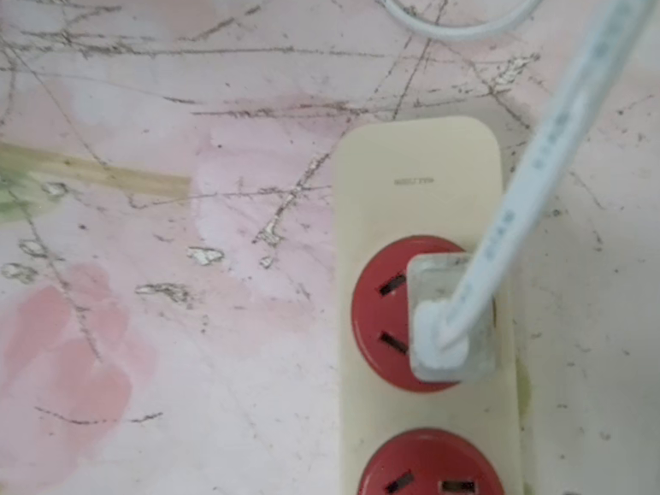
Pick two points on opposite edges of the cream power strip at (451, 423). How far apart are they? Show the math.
Actual size: about 4.5 cm
Edges: (342, 429), (518, 420)
Size in pixels = sqrt((518 - 342)^2 + (429 - 420)^2) = 176 px
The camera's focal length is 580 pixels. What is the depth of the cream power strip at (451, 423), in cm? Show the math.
Depth = focal length * actual size / size in pixels = 580 * 4.5 / 176 = 14.8 cm
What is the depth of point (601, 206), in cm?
17.2
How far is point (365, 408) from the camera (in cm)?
14.8
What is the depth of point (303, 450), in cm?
17.8
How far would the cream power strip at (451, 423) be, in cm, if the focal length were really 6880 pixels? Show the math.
Depth = focal length * actual size / size in pixels = 6880 * 4.5 / 176 = 175.9 cm
